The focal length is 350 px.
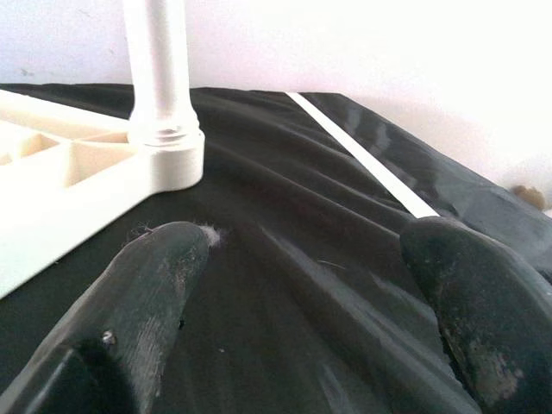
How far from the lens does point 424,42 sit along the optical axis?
0.51m

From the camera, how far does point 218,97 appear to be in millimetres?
421

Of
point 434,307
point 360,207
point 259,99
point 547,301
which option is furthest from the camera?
point 259,99

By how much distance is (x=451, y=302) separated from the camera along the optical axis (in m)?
0.07

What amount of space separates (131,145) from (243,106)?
7.94 inches

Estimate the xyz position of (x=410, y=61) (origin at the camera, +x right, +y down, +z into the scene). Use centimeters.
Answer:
(20.0, -21.2, 51.6)

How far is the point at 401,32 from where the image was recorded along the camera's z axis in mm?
493

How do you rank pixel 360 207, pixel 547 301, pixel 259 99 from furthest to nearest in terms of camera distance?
pixel 259 99 > pixel 360 207 > pixel 547 301

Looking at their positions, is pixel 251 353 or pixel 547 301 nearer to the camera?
pixel 547 301

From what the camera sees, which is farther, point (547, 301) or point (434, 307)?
point (434, 307)

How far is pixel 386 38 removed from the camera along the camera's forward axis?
0.49 meters

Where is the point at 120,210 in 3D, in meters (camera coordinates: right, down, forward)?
(-0.091, 0.004, 0.202)

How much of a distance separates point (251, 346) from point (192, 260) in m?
0.07

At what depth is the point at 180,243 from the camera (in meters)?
0.08

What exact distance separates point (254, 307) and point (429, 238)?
0.313ft

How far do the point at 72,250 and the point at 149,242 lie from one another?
5.08 inches

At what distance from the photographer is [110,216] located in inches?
7.71

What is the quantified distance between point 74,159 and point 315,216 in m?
0.16

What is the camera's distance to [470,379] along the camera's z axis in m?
0.07

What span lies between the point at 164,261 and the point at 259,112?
333mm

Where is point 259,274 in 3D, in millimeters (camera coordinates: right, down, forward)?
(-9, 36, 177)

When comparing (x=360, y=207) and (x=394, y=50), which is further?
(x=394, y=50)

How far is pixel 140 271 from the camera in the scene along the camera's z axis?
0.219ft
